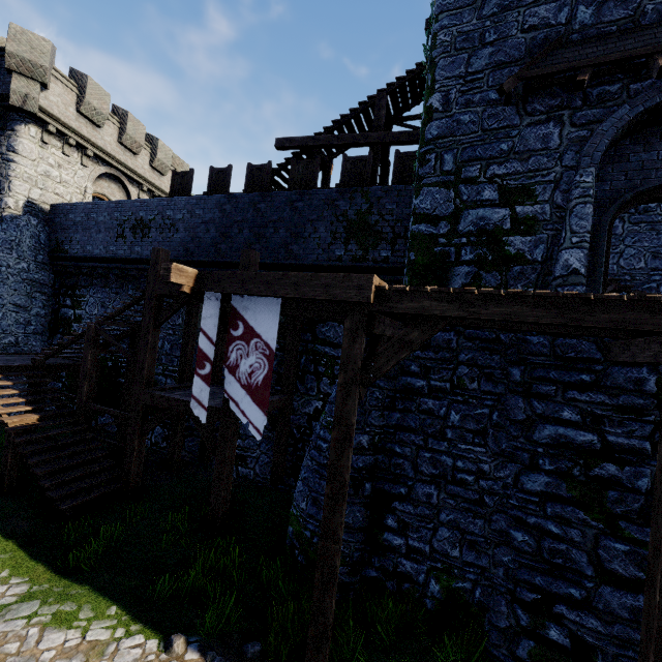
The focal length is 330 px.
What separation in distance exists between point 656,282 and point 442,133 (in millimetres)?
10586

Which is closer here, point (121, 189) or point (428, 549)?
point (428, 549)

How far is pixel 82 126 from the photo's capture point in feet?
55.0

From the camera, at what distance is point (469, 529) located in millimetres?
6027

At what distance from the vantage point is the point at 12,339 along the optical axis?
1441 centimetres

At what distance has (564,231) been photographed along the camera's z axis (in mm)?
6465

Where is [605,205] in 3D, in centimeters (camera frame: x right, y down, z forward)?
(579, -265, 698)

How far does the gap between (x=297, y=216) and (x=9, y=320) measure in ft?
44.3

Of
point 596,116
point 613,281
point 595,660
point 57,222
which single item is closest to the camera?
point 595,660

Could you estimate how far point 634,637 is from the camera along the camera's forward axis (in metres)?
4.86

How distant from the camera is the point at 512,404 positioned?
6285 millimetres

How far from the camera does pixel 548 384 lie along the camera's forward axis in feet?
20.0

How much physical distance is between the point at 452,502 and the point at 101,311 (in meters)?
16.1

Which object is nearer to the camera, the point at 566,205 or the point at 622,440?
the point at 622,440

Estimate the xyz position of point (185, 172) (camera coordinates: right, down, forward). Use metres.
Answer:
(-6.39, -6.98, 14.55)

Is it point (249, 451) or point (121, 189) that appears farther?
point (121, 189)

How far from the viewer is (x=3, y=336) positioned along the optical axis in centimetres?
1413

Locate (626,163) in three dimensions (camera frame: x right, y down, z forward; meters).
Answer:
(6.15, -3.48, 6.89)

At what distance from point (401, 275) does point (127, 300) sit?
473 inches

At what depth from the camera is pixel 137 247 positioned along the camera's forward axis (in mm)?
13922

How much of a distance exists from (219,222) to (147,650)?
11.7 metres

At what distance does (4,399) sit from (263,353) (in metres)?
8.75

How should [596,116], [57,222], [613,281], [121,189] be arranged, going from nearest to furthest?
[596,116] < [613,281] < [57,222] < [121,189]
